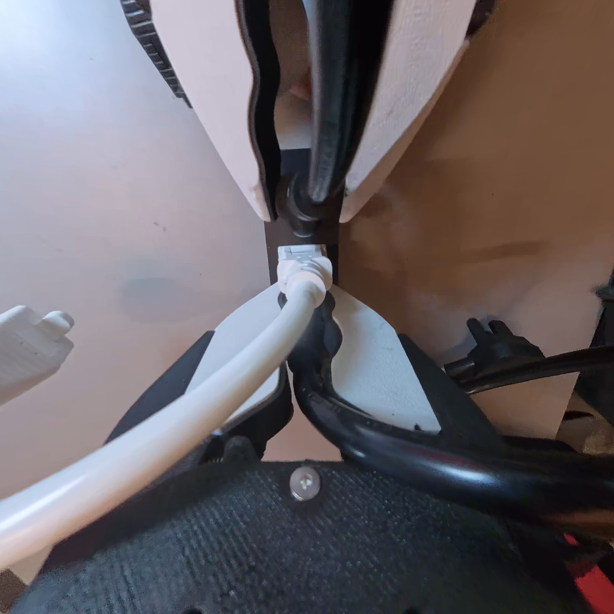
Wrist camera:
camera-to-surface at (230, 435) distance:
0.063m.
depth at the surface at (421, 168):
0.150m.
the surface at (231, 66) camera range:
0.060m.
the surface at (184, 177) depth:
0.141m.
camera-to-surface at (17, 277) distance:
0.153m.
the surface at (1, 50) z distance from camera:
0.115m.
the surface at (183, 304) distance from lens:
0.170m.
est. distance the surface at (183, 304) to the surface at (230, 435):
0.128m.
